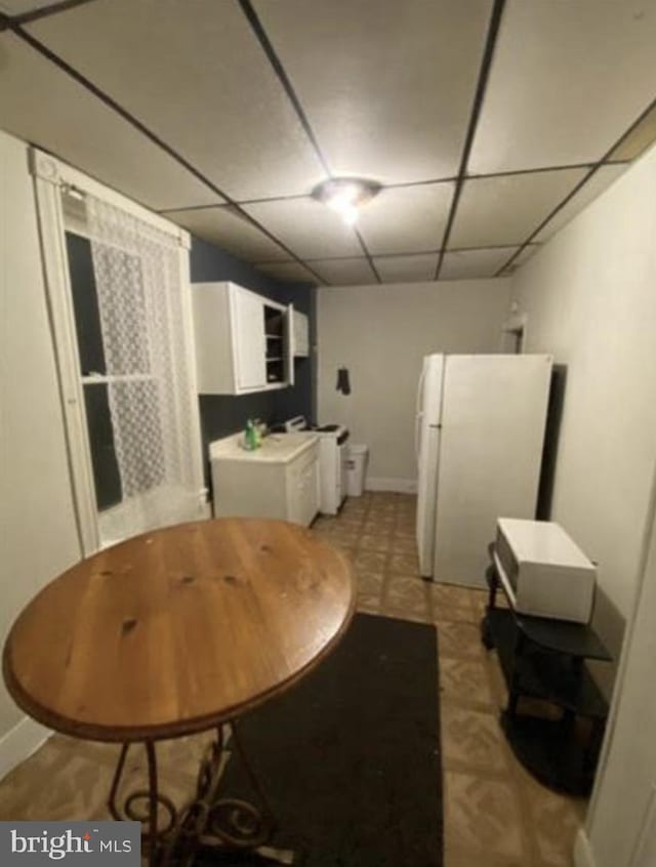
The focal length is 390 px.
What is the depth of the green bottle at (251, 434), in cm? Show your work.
Endpoints: (251, 419), (251, 450)
Real size ≈ 24.9 cm
Size in pixels = 450 − 419 = 31 px
Depth = focal length × real size ÷ size in pixels = 390 × 24.9 ÷ 31 = 313.3 cm
